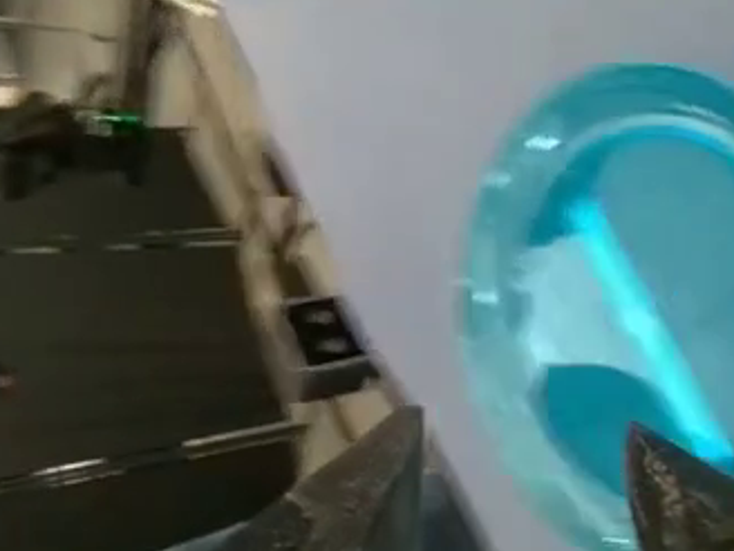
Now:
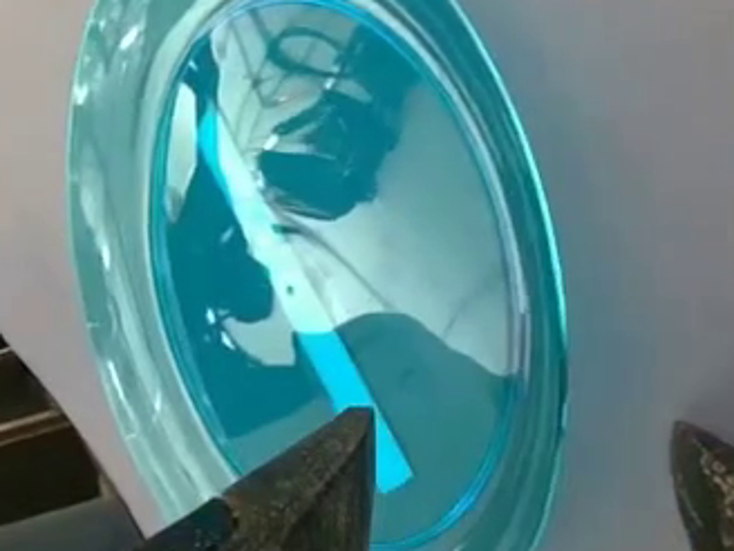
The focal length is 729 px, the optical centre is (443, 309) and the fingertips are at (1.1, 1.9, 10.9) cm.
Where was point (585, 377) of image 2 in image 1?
out of view
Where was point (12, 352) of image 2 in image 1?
[372, 357]
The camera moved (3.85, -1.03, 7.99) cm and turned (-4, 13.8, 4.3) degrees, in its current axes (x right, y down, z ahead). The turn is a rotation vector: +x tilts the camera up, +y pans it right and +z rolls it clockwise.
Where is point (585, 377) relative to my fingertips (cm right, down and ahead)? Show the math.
In image 1: out of view, so can't triangulate
Depth by eye ≈ 11.6 cm
Right of the camera = (x - centre x) · depth / focal length = (585 - 443) · 11.6 / 729 = 2.3 cm
Down from the camera = (y - centre y) · depth / focal length = (377 - 309) · 11.6 / 729 = 1.1 cm
From the fingertips = (right, down, depth) - fingertips = (2.3, 1.1, 11.6) - (1.1, 1.9, 10.9) = (1.2, -0.8, 0.7) cm
Between the fingers? maybe
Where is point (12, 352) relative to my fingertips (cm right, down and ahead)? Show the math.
In image 1: (372, 357)
Lens distortion: small
Without the rotation = (372, 357) rotated by (4, -13.8, -4.3) degrees = (189, 319)
Shift in x = 189 - 12 = 177 px
Pixels from centre = 189 - 443 = -254 px
Depth = (focal length · move right - pixels from centre · move ahead) / shift = (729 · 3.85 - (-254) · 7.99) / 177 = (2806.65 - (-2029.46)) / 177 = 4836.11 / 177 = 27.3 cm
Right of the camera ≈ -16.3 cm
Down from the camera ≈ 1.7 cm
From the fingertips = (right, down, depth) - fingertips = (-16.3, 1.7, 27.3) - (1.1, 1.9, 10.9) = (-17.4, -0.2, 16.4) cm
Between the fingers? no
